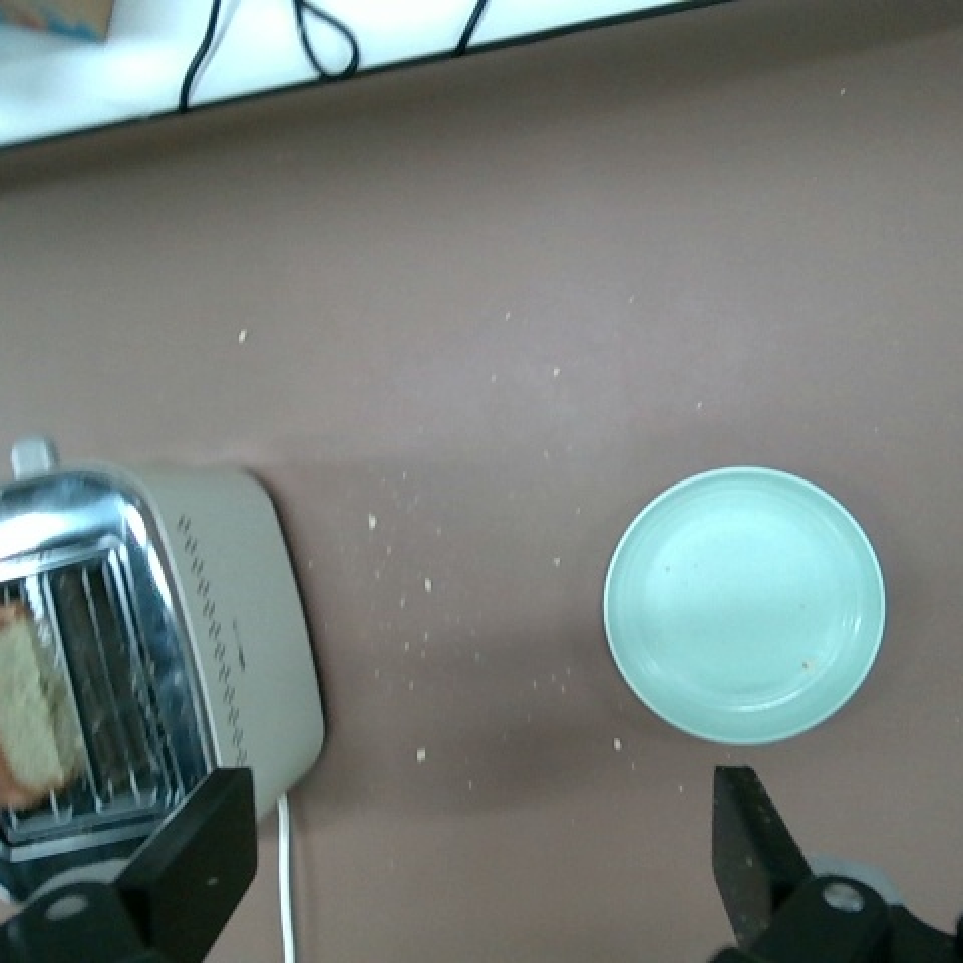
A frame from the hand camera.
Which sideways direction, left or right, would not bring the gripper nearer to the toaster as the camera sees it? right
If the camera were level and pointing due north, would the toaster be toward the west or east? west
